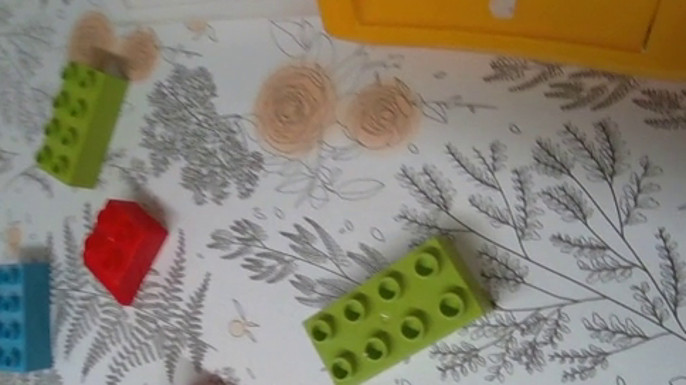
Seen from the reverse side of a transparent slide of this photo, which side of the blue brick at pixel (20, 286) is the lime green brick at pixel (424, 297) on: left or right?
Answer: left
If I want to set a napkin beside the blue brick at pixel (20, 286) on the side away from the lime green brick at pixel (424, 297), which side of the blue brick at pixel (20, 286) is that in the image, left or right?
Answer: left
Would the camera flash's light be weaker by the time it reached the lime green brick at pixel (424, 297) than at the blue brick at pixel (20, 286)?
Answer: no
